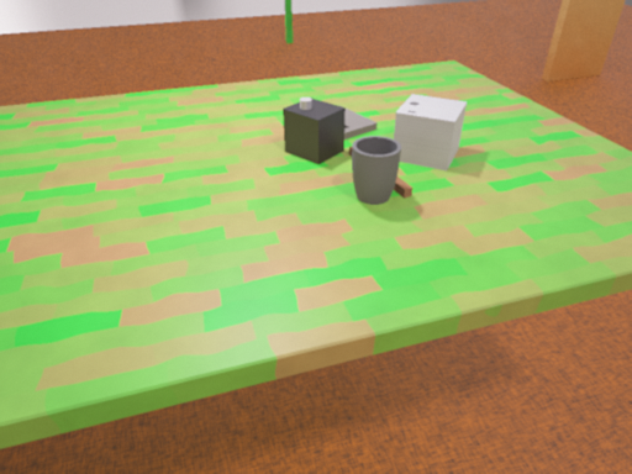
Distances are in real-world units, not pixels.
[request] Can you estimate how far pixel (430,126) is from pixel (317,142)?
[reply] about 157 millimeters
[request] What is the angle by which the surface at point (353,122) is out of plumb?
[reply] about 89°
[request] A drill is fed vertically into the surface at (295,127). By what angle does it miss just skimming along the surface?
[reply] about 0°
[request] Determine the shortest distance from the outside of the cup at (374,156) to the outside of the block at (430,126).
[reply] about 80 millimeters
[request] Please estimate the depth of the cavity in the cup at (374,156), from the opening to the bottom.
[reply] about 68 millimeters
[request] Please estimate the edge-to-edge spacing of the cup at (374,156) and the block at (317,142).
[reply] about 85 millimeters
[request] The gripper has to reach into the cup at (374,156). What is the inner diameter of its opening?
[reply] about 51 millimeters
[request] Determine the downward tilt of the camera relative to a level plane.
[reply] about 36°
